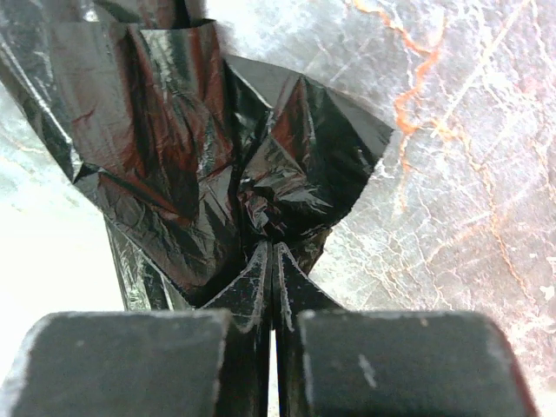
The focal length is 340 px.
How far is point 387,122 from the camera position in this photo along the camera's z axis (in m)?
0.13

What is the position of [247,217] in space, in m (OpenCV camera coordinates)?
(-0.011, 0.003, 0.126)

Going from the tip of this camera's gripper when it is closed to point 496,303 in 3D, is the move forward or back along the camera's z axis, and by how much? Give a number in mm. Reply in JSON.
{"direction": "forward", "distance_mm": 34}

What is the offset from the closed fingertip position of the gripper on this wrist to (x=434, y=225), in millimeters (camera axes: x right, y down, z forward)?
(75, -10, 7)

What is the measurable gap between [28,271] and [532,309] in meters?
0.26

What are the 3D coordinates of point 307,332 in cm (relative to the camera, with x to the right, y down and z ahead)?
(0.3, 1.2, 3.3)

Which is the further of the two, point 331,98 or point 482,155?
point 482,155

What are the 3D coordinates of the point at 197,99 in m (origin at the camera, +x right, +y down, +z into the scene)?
(-0.026, -0.036, 0.110)

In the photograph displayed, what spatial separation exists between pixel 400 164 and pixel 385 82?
3.5 centimetres

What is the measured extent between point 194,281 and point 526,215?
0.504ft

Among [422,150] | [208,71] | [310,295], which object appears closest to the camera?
[310,295]

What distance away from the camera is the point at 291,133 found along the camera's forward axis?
0.390 feet

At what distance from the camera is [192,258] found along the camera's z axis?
0.396ft

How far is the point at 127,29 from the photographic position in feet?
0.32

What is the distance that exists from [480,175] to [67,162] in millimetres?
160

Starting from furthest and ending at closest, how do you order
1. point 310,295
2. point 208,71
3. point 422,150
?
point 422,150, point 208,71, point 310,295

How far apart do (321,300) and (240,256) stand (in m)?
0.05

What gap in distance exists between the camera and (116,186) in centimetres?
10.7

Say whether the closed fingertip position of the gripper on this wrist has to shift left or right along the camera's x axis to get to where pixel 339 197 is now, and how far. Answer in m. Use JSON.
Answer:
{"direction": "right", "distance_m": 0.025}

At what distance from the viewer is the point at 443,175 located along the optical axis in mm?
145

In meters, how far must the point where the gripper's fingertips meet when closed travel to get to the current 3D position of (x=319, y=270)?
0.03

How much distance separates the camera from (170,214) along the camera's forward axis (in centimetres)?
11.5

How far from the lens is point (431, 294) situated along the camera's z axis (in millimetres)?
176

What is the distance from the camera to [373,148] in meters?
0.12

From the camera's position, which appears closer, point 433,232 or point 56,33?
point 56,33

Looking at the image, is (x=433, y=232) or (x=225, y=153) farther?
(x=433, y=232)

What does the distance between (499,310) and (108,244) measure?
8.04 inches
